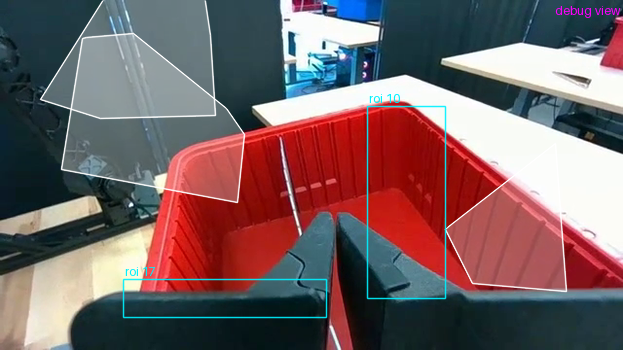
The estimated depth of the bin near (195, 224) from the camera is 0.48 metres.
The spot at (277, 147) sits 0.58 metres from the camera.
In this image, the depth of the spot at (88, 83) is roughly 0.82 metres.
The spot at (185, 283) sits 0.38 metres from the camera.
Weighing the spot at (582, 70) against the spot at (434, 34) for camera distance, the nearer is the spot at (582, 70).
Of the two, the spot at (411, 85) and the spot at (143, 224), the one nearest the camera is the spot at (143, 224).
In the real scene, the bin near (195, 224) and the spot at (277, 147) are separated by 0.20 metres, point to point.
